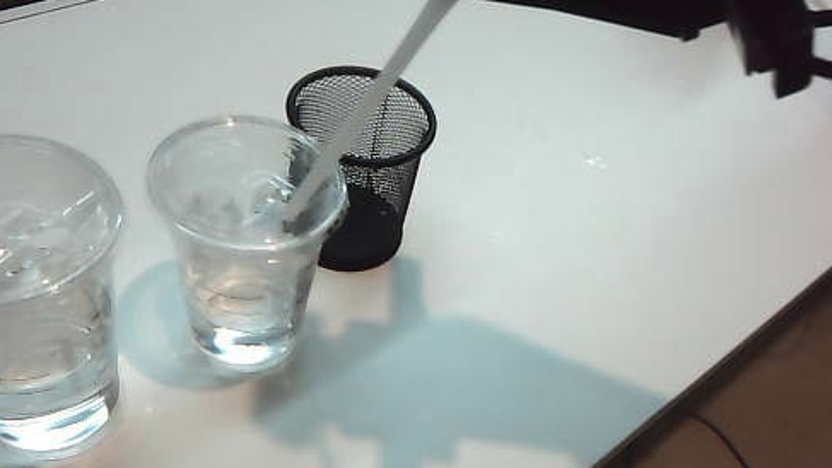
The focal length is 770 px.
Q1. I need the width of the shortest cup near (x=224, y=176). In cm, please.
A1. 8.2 cm

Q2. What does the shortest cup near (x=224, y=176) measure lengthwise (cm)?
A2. 13.7 cm

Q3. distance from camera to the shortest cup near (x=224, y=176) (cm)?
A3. 37.7 cm

